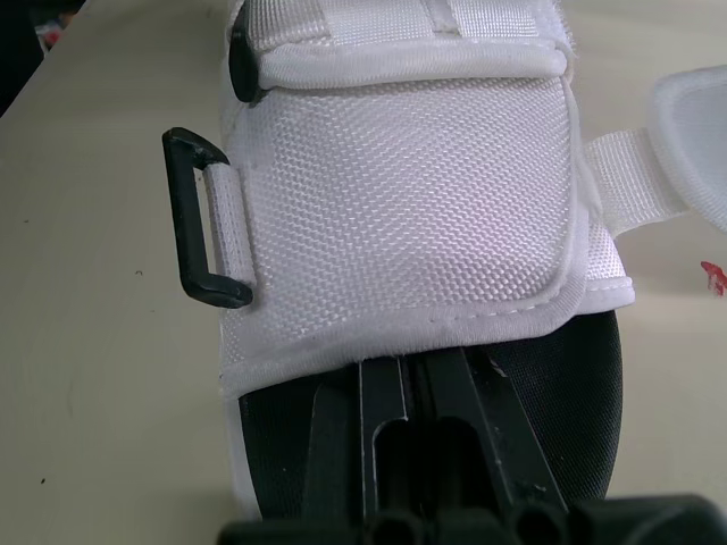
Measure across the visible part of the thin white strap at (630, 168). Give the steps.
Physical span ≈ 2.3 cm
Edge pixels: (619, 132), (648, 223)
Span in the image = √((648 − 619)² + (223 − 132)²) = 96 px
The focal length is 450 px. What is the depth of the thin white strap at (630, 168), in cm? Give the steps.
Depth = focal length × physical span / span in the image = 450 × 2.3 / 96 = 10.8 cm
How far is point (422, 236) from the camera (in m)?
0.076
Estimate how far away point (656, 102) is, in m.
0.105
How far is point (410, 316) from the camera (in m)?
0.070
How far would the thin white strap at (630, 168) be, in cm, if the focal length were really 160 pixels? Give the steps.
Depth = focal length × physical span / span in the image = 160 × 2.3 / 96 = 3.8 cm
